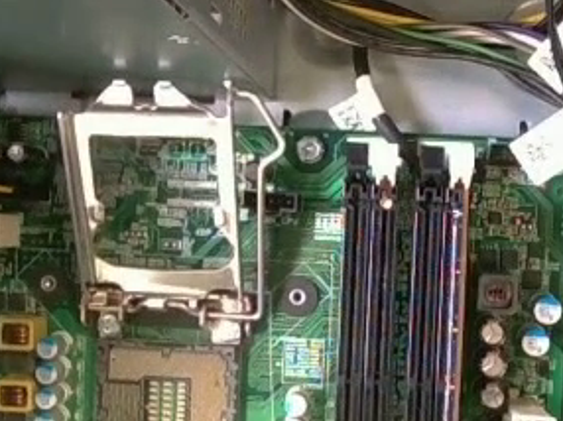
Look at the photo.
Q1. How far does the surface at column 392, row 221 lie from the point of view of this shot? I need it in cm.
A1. It's roughly 22.3cm from the lens.

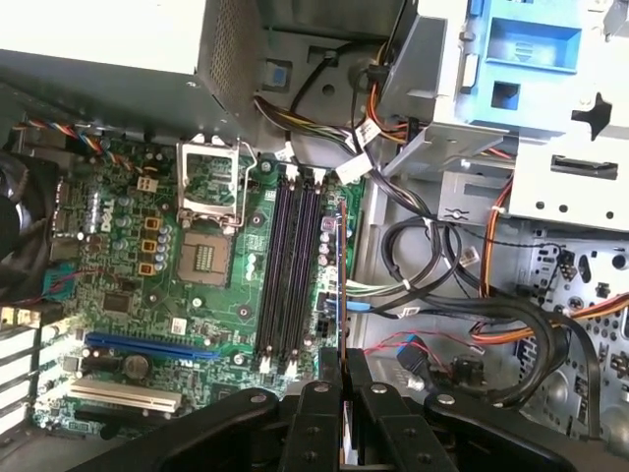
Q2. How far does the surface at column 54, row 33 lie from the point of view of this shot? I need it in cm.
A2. It's roughly 17.0cm from the lens.

